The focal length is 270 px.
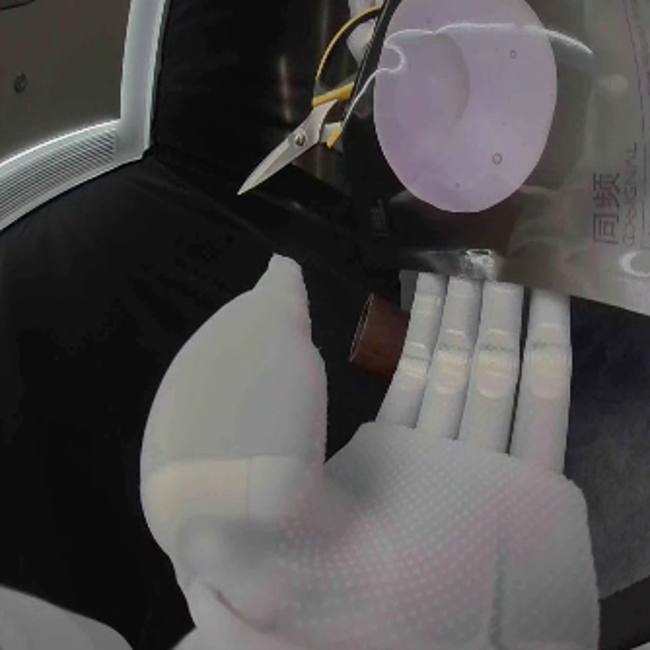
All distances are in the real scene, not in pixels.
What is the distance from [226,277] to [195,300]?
0.152m

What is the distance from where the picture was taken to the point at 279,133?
3.975ft

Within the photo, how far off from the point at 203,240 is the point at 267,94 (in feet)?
2.215

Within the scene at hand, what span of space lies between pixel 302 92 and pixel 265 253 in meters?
0.656

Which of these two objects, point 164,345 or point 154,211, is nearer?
point 164,345

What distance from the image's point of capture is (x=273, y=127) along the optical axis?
1.206 m

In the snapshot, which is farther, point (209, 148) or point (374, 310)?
point (209, 148)

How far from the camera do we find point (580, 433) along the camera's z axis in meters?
0.098

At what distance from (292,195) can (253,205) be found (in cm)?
21.5

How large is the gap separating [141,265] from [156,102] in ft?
3.423

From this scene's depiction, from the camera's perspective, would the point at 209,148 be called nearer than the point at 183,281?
No

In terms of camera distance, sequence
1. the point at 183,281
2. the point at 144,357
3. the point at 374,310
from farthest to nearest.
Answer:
the point at 183,281 → the point at 144,357 → the point at 374,310

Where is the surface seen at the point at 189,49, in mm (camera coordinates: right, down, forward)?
(-803, -1195, 1057)

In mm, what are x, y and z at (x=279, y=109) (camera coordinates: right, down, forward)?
(-252, -857, 1146)

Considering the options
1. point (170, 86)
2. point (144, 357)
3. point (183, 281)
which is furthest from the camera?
point (170, 86)

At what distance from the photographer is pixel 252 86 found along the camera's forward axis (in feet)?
3.651

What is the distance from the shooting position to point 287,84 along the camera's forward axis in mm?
1066

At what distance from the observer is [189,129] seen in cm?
131.1

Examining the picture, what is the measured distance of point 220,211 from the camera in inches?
47.77

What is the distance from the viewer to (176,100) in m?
1.233

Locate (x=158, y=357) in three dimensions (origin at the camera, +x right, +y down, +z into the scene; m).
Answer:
(-0.487, 0.081, 0.694)

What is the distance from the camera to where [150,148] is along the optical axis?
1367 mm

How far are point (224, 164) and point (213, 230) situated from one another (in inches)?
19.78
